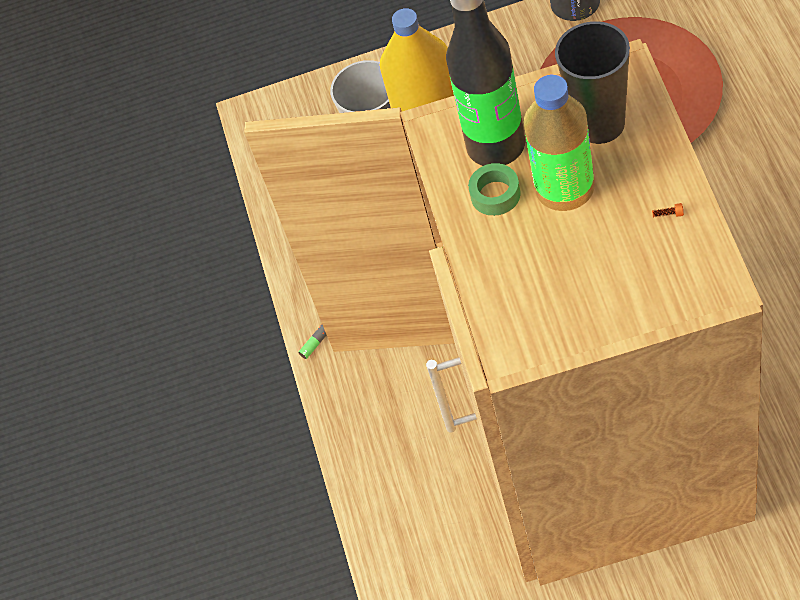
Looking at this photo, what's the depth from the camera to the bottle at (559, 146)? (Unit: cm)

149 cm.

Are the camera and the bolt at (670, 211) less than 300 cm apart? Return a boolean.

True

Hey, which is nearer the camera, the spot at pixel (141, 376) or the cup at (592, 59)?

The cup at (592, 59).

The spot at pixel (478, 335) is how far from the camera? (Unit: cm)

152 cm.

